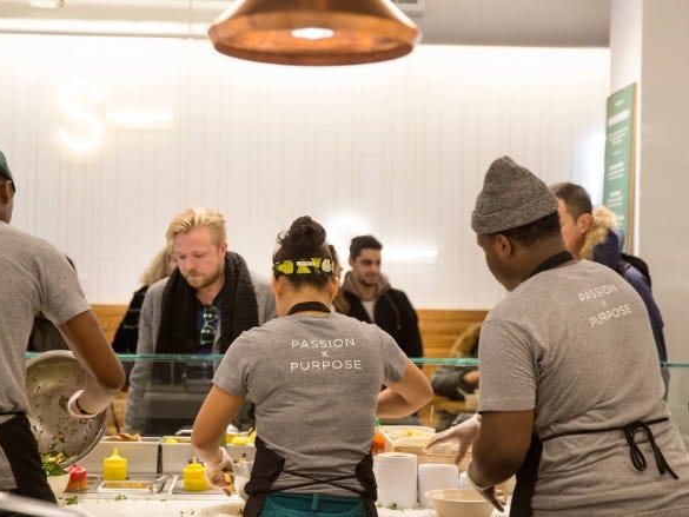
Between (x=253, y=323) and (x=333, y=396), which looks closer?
(x=333, y=396)

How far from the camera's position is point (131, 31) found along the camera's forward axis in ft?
26.1

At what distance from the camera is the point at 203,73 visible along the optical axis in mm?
8105

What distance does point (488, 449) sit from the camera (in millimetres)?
2295

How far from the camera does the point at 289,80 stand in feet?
26.9

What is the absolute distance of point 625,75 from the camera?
7168 millimetres

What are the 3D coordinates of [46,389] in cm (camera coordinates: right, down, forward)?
(-93, 41, 334)

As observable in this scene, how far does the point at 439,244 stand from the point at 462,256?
0.63 ft

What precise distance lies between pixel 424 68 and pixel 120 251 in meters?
2.68

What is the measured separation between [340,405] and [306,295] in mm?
302

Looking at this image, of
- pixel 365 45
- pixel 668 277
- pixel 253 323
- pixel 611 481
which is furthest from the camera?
pixel 668 277

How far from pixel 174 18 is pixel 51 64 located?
3.23 feet

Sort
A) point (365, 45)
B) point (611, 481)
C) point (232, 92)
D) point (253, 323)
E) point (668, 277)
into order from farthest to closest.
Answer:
point (232, 92), point (668, 277), point (253, 323), point (365, 45), point (611, 481)

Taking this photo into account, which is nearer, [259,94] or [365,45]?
[365,45]

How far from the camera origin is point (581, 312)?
2.30m

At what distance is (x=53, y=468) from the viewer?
10.7 feet

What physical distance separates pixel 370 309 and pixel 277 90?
2499mm

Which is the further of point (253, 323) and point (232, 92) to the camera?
point (232, 92)

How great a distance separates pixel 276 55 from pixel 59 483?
1.44m

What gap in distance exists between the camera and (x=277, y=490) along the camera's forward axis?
2587 millimetres

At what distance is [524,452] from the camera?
7.48 ft

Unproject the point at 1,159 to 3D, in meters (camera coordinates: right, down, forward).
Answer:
(-0.87, -0.25, 2.71)

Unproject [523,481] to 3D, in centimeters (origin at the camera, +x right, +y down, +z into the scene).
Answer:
(39, 49, 238)
